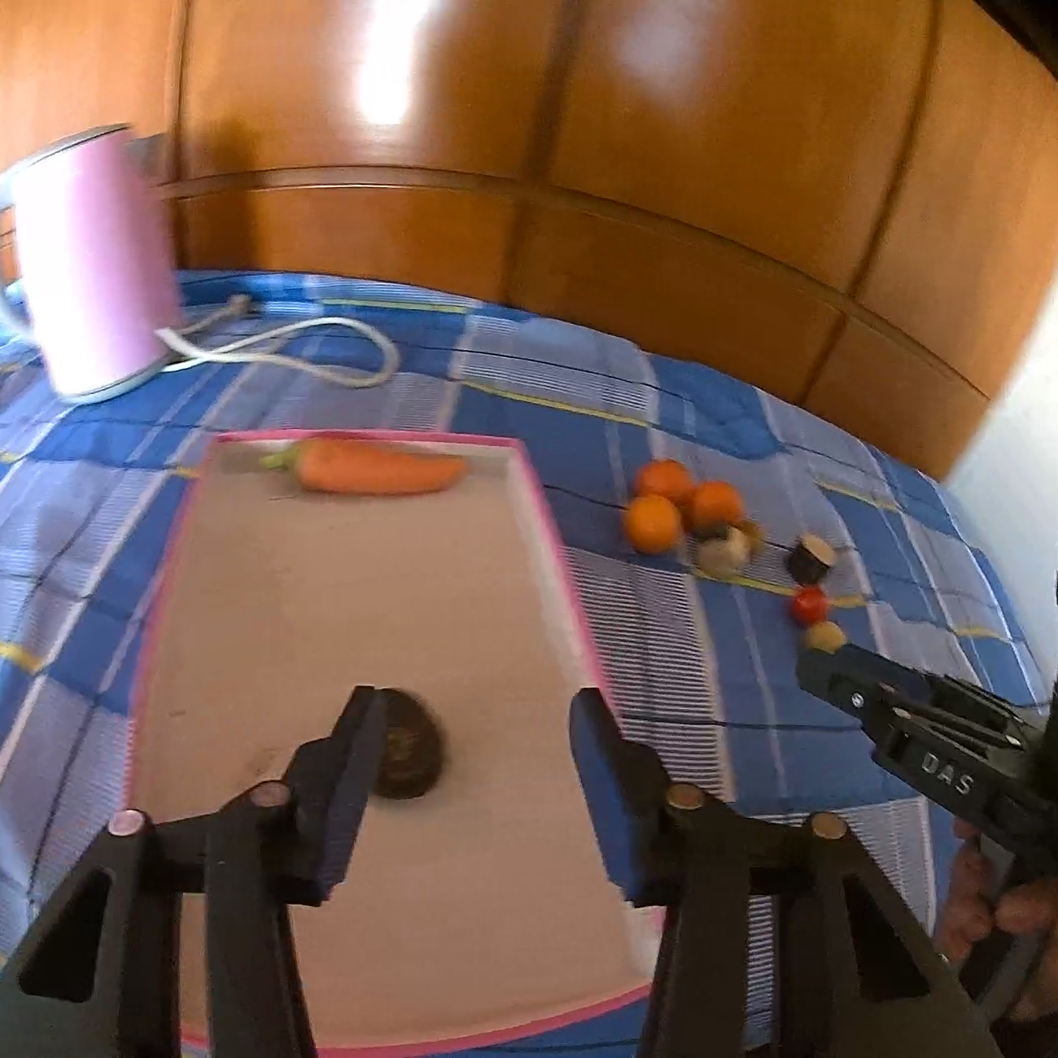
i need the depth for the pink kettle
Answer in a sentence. It's 270 millimeters away.
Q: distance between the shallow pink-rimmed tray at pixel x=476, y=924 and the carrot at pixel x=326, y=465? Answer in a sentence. The distance is about 237 millimeters.
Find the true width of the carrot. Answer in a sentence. It's about 31 millimeters across.
